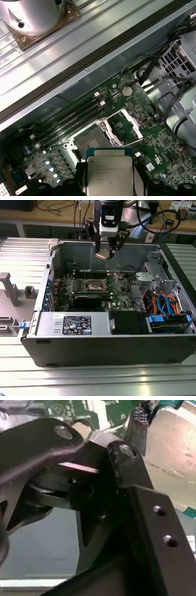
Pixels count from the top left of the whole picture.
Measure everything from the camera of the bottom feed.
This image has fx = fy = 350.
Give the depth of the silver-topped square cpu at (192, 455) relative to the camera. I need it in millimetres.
~139mm
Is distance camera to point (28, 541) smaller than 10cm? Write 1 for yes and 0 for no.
0
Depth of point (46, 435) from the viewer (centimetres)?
~10.3cm
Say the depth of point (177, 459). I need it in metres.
~0.142m
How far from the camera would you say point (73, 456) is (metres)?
~0.107m
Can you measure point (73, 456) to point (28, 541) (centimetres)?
~19.1cm
